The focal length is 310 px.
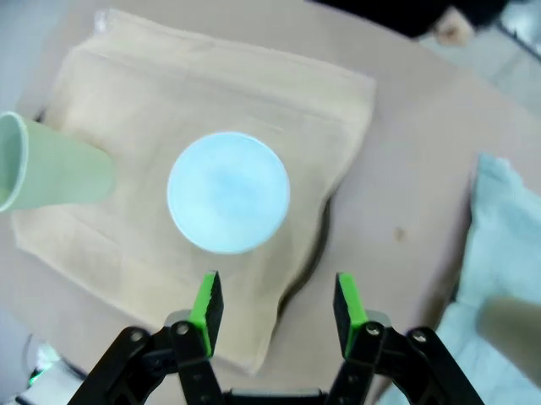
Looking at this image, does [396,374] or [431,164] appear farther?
[431,164]

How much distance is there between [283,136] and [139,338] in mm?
272

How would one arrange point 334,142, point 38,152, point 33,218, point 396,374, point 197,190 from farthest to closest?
point 33,218
point 334,142
point 197,190
point 38,152
point 396,374

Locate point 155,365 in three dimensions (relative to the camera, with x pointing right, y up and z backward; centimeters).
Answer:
(-4.1, -5.4, -9.1)

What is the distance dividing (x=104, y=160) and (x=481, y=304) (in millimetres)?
494

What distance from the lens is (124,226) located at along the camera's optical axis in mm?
339

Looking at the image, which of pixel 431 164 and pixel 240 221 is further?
pixel 431 164

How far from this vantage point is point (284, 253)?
0.328m

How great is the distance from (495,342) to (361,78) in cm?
34.9

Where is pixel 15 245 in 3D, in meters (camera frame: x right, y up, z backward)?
(-0.410, -0.059, -0.358)

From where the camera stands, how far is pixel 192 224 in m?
0.282

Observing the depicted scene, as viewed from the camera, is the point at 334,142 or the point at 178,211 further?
the point at 334,142

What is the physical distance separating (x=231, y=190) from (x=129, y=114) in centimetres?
18.1

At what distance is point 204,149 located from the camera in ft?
0.923

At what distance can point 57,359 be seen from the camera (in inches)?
19.01

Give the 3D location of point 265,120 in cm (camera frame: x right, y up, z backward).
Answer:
(-1.0, 9.7, -32.6)

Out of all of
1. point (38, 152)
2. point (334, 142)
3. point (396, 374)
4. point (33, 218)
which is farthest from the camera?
point (33, 218)

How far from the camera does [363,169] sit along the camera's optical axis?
1.081ft

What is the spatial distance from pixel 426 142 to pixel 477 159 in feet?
0.248

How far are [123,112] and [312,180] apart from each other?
0.247 meters

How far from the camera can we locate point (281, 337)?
0.336 meters

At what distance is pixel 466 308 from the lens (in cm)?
30.8

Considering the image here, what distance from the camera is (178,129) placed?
13.22 inches
